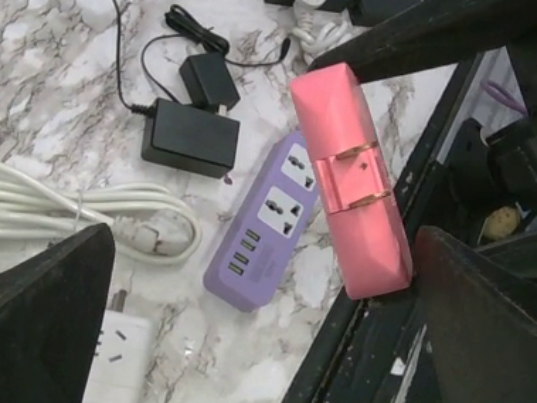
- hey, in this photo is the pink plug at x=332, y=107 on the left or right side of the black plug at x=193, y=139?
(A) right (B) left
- (A)
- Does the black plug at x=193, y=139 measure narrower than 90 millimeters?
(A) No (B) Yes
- (B)
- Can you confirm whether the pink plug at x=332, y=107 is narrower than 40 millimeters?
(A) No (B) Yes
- (B)
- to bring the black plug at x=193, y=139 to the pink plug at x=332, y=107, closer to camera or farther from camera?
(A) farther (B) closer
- (B)
